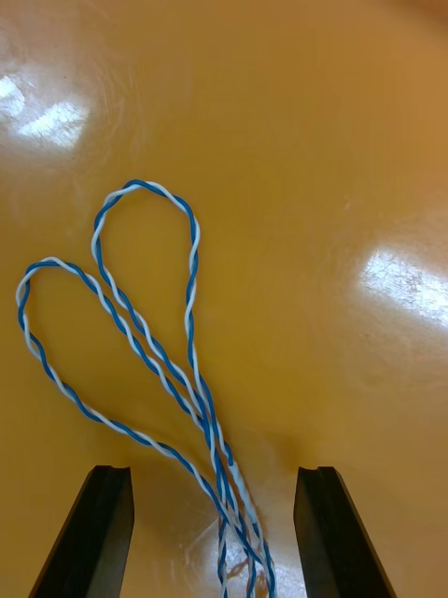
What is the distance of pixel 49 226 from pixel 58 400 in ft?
0.16

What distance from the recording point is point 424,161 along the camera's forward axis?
0.10 metres

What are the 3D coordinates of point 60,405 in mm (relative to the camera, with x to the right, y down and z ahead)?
(-46, 31, 107)

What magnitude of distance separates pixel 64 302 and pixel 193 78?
68mm

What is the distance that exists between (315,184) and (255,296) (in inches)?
1.33

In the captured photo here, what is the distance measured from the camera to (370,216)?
0.10m

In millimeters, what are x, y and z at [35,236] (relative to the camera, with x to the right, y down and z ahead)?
(-49, -17, 99)

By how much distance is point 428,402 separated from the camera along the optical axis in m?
0.11

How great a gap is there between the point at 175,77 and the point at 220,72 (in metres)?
0.01

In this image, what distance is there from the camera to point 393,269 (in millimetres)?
101

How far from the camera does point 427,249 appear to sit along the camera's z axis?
0.327 feet

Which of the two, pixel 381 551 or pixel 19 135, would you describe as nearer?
pixel 19 135

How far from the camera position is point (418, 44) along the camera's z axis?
0.299 ft

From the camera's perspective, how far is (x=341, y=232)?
0.10 metres

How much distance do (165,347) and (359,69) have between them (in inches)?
3.48

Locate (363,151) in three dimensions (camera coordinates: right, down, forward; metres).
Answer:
(0.038, -0.038, 0.095)

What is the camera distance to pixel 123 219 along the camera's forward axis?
0.10 meters

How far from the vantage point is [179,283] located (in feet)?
0.33

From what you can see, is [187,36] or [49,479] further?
[49,479]

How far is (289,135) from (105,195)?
5.1 centimetres
